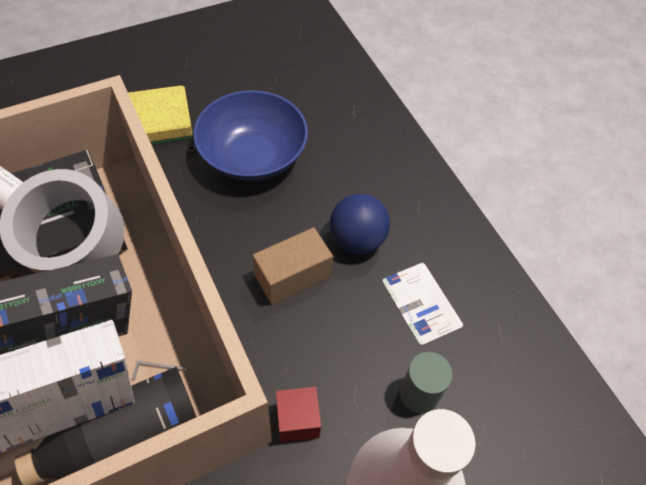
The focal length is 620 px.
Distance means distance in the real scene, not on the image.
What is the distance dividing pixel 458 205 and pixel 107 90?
42.0cm

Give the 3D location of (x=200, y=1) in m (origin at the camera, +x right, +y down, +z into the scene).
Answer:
(-0.438, -0.863, 2.234)

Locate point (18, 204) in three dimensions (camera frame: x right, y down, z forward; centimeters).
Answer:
(-28.2, -3.5, 57.8)

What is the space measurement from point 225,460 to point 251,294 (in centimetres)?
17.8

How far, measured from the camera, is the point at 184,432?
1.567 ft

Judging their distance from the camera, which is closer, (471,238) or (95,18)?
(471,238)

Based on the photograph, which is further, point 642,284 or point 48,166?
point 642,284

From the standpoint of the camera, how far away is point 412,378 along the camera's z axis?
570mm

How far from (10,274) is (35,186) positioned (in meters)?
0.10

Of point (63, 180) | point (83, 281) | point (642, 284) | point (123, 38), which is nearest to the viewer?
point (83, 281)

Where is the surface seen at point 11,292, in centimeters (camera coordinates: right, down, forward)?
(-25.1, 4.0, 50.3)

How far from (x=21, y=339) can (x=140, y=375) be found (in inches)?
5.30

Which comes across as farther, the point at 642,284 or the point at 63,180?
the point at 642,284

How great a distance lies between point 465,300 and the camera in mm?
684

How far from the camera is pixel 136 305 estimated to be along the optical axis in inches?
26.01

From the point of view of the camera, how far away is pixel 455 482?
14.53 inches

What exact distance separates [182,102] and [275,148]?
13.3 cm

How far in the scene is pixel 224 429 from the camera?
49.8 centimetres

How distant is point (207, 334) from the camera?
2.122ft

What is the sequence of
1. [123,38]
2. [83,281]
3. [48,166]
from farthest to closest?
[123,38] → [48,166] → [83,281]

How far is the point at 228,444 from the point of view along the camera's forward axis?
534 mm

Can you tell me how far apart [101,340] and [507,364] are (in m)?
0.40

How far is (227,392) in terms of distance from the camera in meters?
0.61
